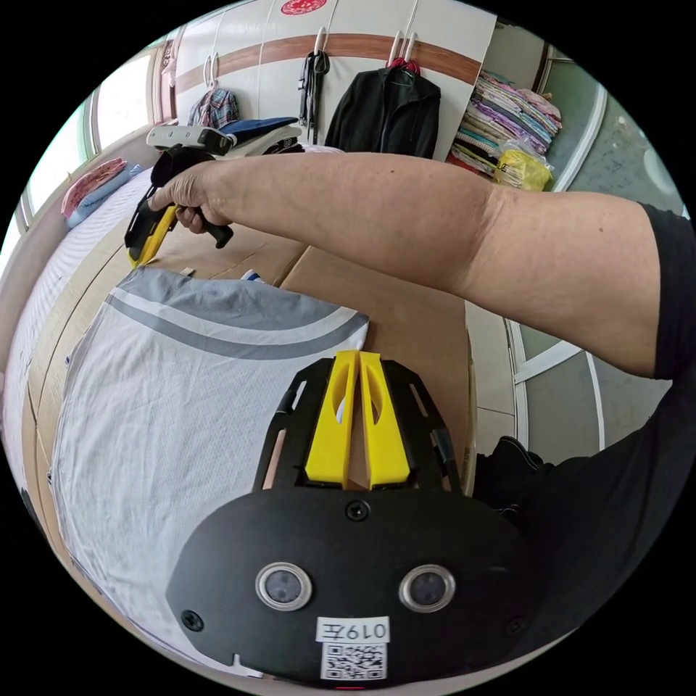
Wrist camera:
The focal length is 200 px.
pixel [182, 329] range from camera:
0.17 m
pixel [467, 368] compared to pixel [501, 375], nearer:
pixel [467, 368]
pixel [238, 347] z-depth:
0.17 m
measured depth of pixel [293, 336]:
0.19 m
pixel [233, 420] distance to camera:
0.15 m
pixel [245, 478] distance from lens:
0.13 m
true distance pixel [238, 347] to pixel [293, 336]:
0.05 m
